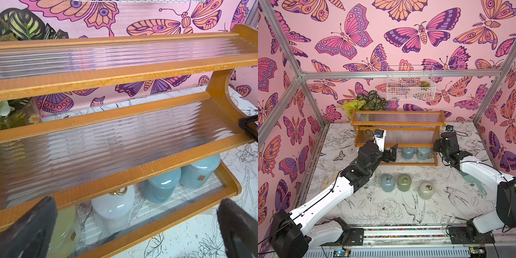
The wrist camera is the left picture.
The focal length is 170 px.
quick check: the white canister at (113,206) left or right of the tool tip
Left, no doubt.
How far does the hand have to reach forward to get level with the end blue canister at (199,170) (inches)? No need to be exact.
Looks like 7 inches.
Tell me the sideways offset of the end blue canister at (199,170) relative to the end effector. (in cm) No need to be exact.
Estimate: 12 centimeters to the right.
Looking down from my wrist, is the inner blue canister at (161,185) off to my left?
no
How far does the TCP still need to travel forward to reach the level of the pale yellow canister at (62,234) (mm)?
73 millimeters in the pointing direction.
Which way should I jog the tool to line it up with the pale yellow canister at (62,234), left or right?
Hmm, left.
